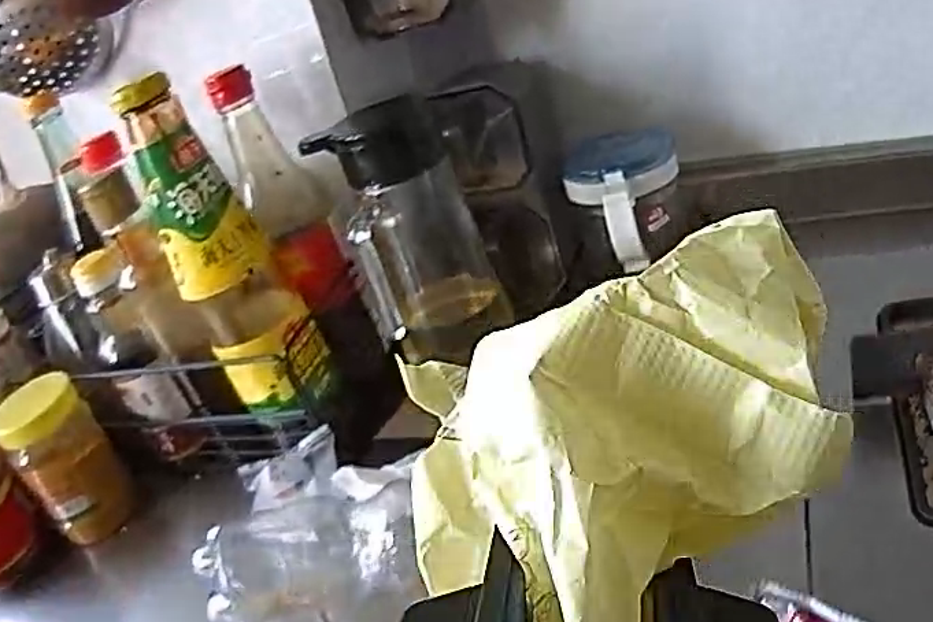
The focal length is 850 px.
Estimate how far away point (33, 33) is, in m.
0.51
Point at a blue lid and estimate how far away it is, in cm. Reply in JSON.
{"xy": [651, 147], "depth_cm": 60.0}
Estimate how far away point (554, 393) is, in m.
0.10
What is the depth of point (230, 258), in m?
0.47
